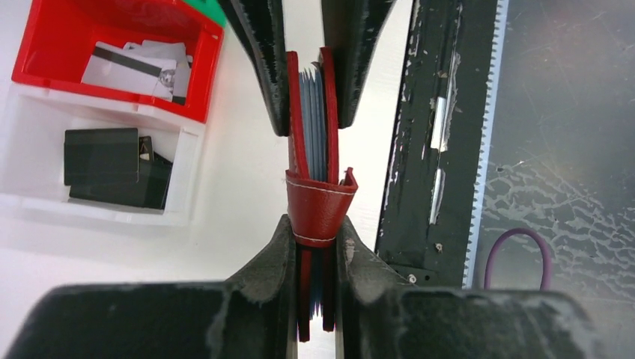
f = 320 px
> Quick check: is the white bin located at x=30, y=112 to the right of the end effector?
nope
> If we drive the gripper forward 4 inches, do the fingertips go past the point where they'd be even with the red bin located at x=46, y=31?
nope
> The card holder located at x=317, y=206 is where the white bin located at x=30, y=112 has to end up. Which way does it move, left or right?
right
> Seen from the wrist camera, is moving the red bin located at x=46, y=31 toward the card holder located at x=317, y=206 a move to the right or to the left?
right
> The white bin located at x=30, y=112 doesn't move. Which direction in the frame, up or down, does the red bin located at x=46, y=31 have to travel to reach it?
down
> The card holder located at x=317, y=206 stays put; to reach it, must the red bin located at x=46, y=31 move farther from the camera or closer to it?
closer
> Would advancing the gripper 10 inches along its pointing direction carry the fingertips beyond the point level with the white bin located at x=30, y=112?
yep
